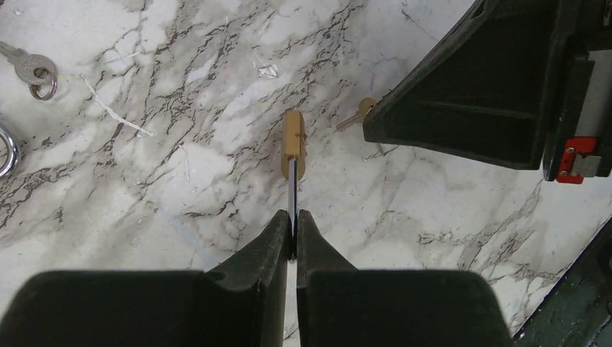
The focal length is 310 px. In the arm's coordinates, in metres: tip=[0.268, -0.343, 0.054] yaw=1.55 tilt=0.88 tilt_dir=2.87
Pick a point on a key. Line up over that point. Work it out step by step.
Key: at (26, 61)
Going straight down, the gripper lands at: (277, 207)
Error right in the image ≈ -0.120 m
Error up in the image ≈ 0.074 m
Image right, in the arm's axes = (cos(yaw), sin(yaw)) = (cos(1.55), sin(1.55)) = (0.021, 1.000)
Image up, in the arm's axes = (-sin(yaw), cos(yaw)) = (-1.000, 0.021)
Move = error right × image right + error up × image up = -0.120 × (0.021, 1.000) + 0.074 × (-1.000, 0.021) = (-0.077, -0.118) m
Target = tip + move = (0.268, -0.343) + (-0.077, -0.118) = (0.191, -0.461) m
Distance to move = √((-0.077)² + (-0.118)²) = 0.141 m
Already lined up (within 0.02 m)? 0.141 ≥ 0.02, so no
